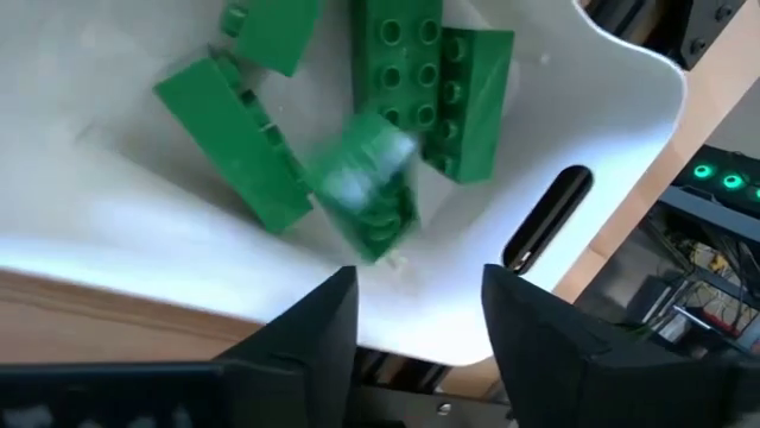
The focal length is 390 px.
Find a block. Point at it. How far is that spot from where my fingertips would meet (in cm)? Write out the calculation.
Where the fingertips would meet: pixel (423, 281), depth: about 10.9 cm
Block: pixel (217, 111), depth: about 12.6 cm
Forward = object depth - fingertip depth = 12.6 - 10.9 = 1.7 cm
Right of the fingertips: about -6.6 cm
Down from the fingertips: about -5.3 cm
Straight-line distance = sqrt(forward^2 + right^2 + down^2) = sqrt(1.7^2 + (-6.6)^2 + (-5.3)^2) = 8.6 cm
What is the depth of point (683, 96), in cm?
13.9
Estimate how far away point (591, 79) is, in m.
0.16
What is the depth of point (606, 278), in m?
1.80
